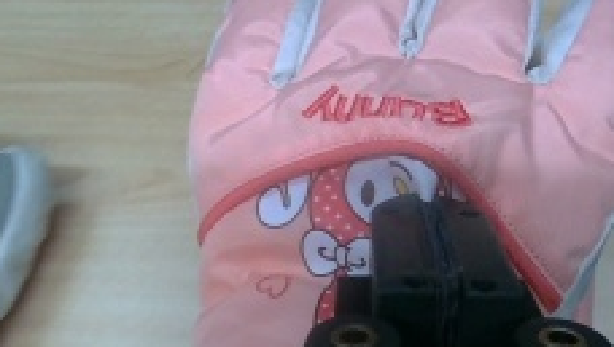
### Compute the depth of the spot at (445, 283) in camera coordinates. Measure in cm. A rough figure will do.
8 cm

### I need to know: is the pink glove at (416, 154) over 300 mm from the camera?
no

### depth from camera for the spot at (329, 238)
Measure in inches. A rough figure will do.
6 in

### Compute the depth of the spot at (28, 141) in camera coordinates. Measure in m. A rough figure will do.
0.26 m

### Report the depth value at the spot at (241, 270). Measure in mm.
150 mm

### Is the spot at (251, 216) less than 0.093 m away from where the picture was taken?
no

